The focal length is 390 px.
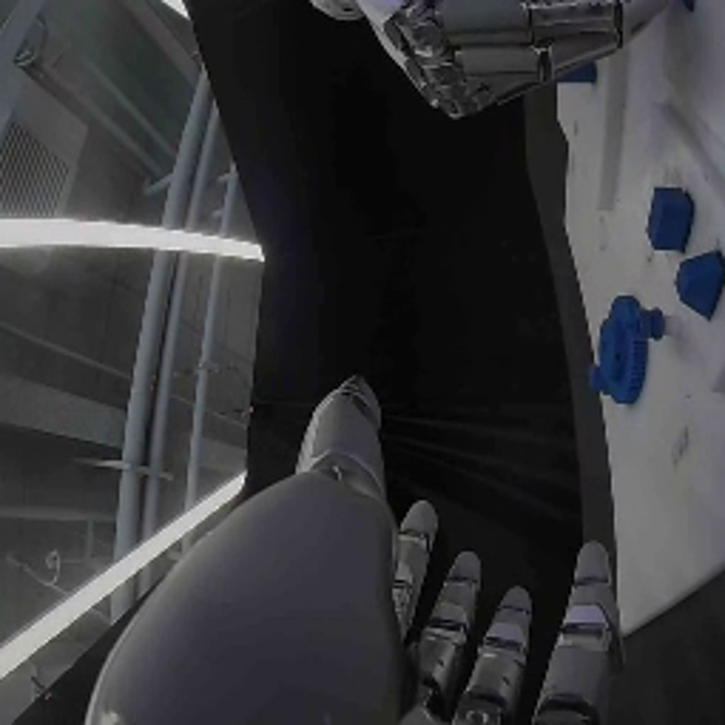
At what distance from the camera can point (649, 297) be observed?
195mm

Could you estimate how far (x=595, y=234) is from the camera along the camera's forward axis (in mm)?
297

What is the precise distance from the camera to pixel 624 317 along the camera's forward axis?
0.22 meters

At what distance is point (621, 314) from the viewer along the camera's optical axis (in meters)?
0.22

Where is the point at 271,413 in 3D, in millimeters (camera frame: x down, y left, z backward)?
(204, 464, -1928)

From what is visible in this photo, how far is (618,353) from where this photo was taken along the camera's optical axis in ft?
0.71

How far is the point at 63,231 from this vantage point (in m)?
1.29

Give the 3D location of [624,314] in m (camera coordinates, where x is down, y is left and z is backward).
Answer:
(-0.031, -0.165, -0.218)

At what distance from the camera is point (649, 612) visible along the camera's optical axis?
0.16 metres

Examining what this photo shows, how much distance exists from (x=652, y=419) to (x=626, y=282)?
0.263 ft

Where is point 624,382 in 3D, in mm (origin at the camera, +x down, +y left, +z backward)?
(3, -164, -214)

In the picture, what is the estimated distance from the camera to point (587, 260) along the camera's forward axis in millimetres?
327

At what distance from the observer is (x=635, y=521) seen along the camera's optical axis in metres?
0.20
